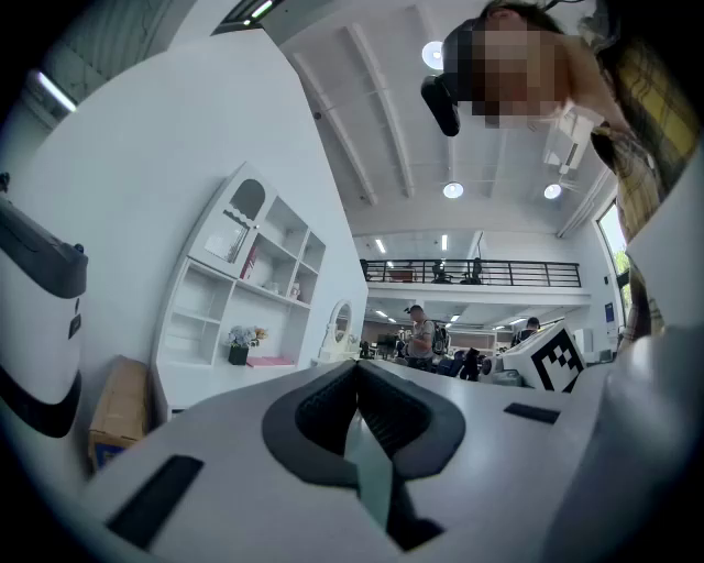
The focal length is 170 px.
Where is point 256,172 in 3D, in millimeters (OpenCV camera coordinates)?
(-607, -677, 849)

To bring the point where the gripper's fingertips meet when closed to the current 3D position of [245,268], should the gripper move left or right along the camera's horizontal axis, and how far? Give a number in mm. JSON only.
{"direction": "left", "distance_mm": 678}

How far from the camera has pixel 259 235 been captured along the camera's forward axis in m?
0.972

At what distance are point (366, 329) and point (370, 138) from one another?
23.192ft

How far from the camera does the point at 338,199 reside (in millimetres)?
2229

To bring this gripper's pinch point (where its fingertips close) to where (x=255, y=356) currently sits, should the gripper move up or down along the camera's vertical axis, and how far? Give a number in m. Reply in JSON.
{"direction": "down", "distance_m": 0.547}

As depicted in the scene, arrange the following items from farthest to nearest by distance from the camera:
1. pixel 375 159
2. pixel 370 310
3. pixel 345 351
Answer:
pixel 370 310, pixel 375 159, pixel 345 351

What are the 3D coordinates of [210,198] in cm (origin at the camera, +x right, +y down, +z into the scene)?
(-90.9, -51.8, 80.1)

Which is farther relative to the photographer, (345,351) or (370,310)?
(370,310)

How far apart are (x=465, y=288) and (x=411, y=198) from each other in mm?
3946

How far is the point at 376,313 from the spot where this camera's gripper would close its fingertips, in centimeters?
691.5

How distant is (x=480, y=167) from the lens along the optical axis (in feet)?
12.894

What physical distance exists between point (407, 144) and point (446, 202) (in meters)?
2.461

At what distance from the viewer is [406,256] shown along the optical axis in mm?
7229

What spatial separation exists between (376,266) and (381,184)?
10.537 feet

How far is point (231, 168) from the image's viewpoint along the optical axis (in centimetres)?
88.6

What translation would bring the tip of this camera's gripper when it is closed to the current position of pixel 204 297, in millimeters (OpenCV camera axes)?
(-919, 56, 699)

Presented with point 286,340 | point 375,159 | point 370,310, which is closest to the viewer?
point 286,340

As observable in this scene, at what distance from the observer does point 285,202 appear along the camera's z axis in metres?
1.100

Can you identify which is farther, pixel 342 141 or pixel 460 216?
pixel 460 216

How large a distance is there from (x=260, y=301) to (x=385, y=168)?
19.708 ft

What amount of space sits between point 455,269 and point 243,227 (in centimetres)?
561.0

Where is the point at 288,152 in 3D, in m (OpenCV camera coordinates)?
(-0.637, -1.255, 1.338)

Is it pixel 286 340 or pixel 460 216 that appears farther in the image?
pixel 460 216

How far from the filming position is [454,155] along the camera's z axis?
3899 millimetres

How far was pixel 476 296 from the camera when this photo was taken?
3.976 meters

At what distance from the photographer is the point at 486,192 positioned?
4.606m
